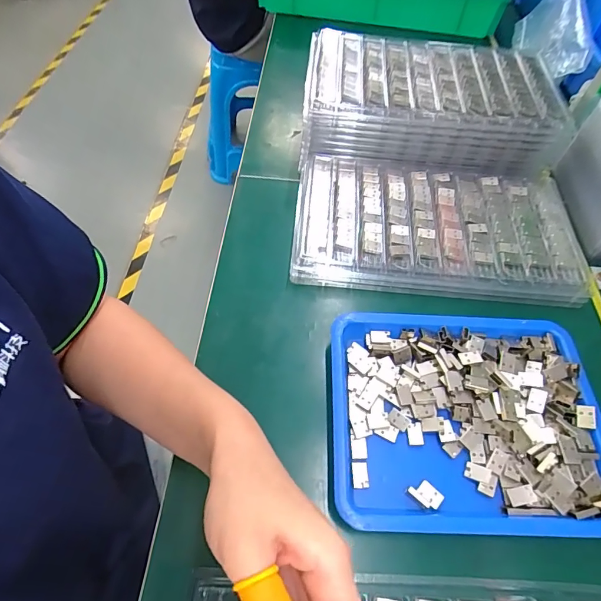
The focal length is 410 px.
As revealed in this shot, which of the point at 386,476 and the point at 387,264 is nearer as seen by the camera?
the point at 386,476

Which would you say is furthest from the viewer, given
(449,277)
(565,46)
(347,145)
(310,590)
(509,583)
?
(565,46)

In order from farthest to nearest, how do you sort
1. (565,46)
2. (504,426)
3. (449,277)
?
(565,46) > (449,277) > (504,426)

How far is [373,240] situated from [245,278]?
0.137 meters

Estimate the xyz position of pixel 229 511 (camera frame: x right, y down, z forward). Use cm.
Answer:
(-3.3, 9.8, 18.8)

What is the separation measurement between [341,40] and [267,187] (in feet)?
0.671

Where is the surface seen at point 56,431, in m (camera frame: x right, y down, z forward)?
(-0.140, 0.075, 0.233)

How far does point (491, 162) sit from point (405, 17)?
1.336ft

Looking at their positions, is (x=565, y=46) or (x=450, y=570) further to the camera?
(x=565, y=46)

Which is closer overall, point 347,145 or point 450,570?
point 450,570

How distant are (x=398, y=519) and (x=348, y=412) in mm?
85

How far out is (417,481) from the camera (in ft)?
1.030

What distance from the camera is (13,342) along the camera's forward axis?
208mm

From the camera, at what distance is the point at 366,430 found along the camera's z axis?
32.9cm

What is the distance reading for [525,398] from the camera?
341mm

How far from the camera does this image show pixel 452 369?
1.143 feet

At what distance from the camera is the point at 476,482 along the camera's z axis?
0.312 meters

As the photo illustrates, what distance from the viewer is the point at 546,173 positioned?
47.6cm

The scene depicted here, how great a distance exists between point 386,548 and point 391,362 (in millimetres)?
143

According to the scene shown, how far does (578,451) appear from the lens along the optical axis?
1.022 ft

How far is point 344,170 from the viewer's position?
0.471 meters

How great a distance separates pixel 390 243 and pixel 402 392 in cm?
15.3

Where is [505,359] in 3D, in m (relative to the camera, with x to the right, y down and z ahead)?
(0.178, 0.051, 0.351)
